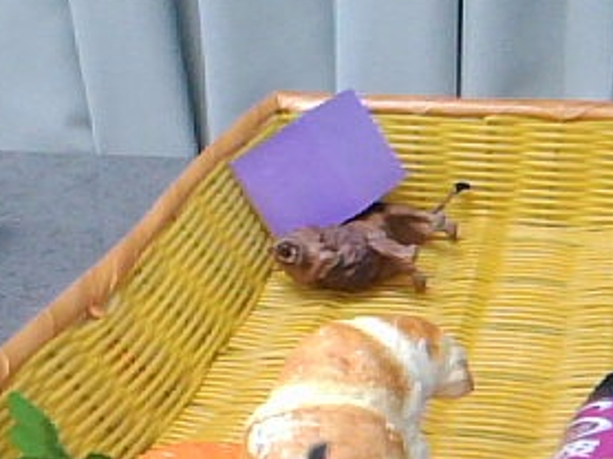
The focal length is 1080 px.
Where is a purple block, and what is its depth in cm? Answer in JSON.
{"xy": [331, 164], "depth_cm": 56.5}
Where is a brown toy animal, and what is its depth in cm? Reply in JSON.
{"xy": [351, 257], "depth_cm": 54.1}
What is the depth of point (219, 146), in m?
0.589
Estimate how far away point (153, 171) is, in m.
0.795
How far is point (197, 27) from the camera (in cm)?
78.2
